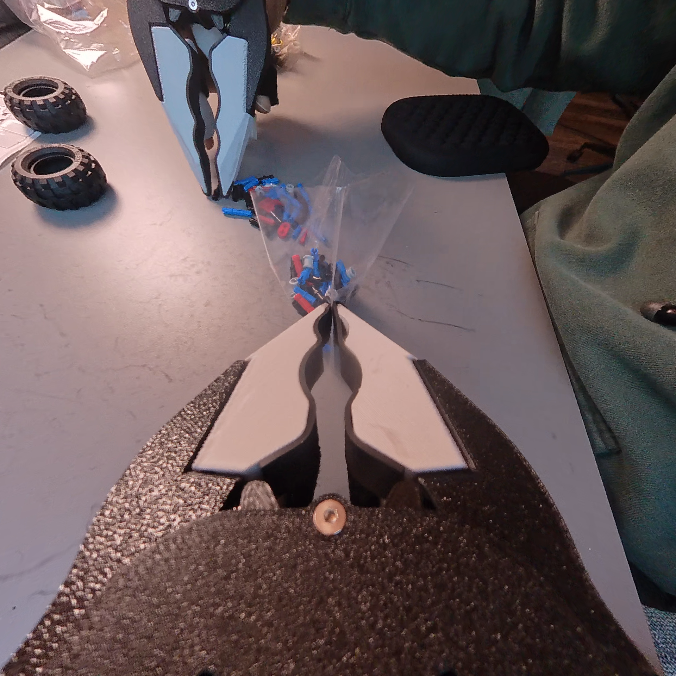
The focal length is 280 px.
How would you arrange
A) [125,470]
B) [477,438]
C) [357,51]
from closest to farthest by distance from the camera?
1. [477,438]
2. [125,470]
3. [357,51]

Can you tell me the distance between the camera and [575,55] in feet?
0.891

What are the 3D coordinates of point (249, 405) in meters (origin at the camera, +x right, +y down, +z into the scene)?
(-0.025, 0.019, 0.080)

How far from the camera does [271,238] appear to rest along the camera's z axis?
23.0 centimetres

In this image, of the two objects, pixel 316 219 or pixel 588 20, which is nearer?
pixel 316 219

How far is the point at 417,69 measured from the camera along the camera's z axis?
41.0 centimetres

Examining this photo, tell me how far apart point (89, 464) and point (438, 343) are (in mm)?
217

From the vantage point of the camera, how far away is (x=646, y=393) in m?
0.165

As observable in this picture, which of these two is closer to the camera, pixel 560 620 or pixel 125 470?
pixel 560 620

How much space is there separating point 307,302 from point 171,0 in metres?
0.215

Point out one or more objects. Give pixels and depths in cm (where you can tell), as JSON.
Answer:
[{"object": "clear bag", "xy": [340, 219]}, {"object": "grey table", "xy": [109, 329], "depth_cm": 18.3}, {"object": "black padded armrest", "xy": [464, 133], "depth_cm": 29.9}]

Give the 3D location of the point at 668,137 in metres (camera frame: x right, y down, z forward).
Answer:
(0.212, -0.129, 0.182)

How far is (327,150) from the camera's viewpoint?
0.976ft

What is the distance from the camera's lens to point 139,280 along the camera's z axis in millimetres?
202

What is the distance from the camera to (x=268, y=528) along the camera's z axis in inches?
1.99

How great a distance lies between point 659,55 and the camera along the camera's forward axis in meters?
0.252

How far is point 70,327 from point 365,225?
0.196 meters

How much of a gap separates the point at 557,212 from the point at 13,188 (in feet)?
1.506
